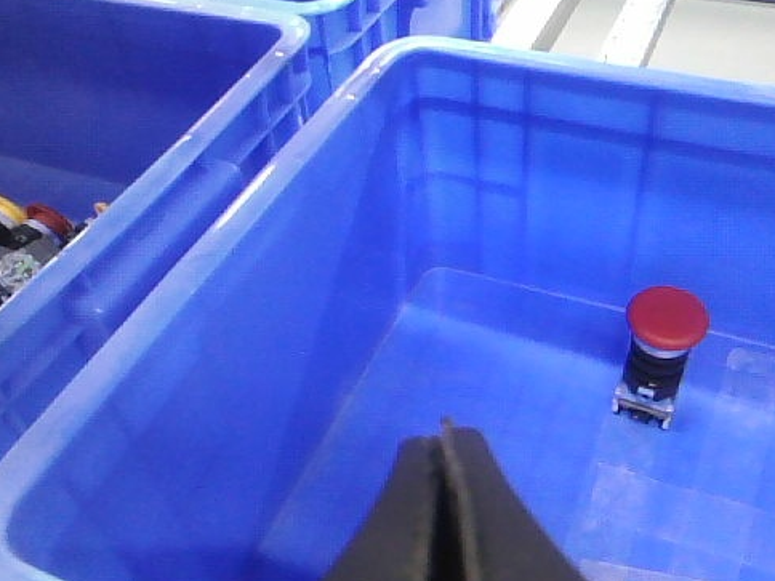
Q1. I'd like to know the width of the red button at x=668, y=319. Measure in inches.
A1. Around 1.5 in, I'd say.

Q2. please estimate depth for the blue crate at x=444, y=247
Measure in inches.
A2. The camera is 20.1 in from the blue crate at x=444, y=247.

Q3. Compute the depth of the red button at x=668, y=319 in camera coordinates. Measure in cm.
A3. Maybe 38.3 cm.

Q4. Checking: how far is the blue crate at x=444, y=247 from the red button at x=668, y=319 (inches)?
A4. ~6.7 in

